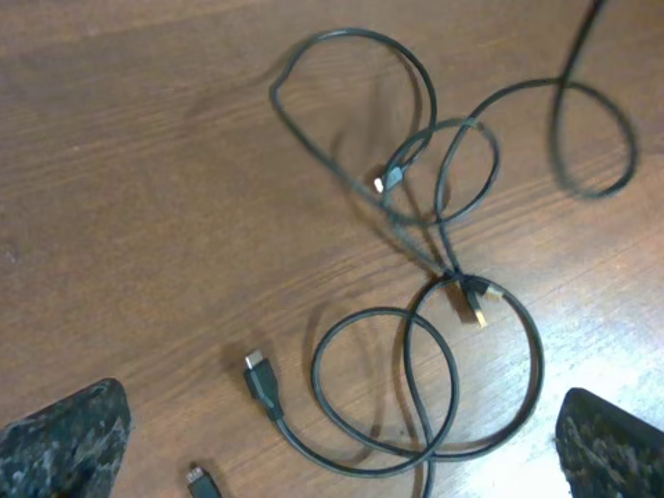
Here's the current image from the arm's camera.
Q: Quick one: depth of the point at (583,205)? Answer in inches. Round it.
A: ~17 in.
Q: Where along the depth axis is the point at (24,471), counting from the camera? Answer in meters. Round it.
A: ~0.07 m.
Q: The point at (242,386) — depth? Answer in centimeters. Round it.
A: ~32 cm.
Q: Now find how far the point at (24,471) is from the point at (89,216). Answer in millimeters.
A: ~292 mm.
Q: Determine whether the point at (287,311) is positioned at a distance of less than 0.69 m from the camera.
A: Yes.
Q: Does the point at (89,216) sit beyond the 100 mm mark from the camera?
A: Yes.
